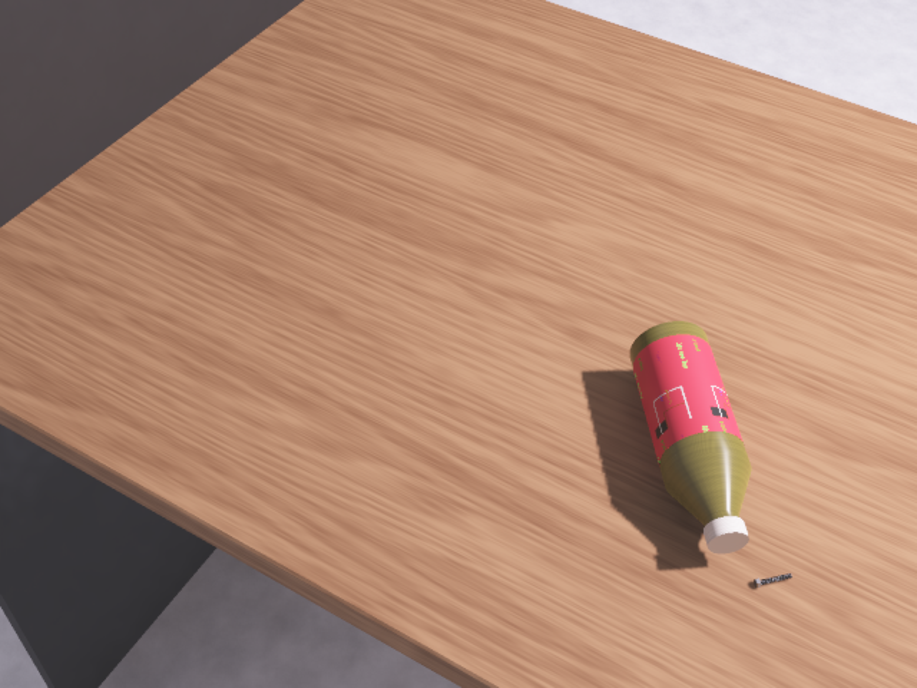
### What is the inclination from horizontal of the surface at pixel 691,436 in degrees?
27 deg

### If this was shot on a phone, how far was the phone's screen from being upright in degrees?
48 deg

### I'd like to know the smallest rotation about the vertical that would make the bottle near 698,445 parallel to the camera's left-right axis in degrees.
84 deg

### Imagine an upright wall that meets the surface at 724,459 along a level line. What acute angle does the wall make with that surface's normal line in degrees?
28 deg

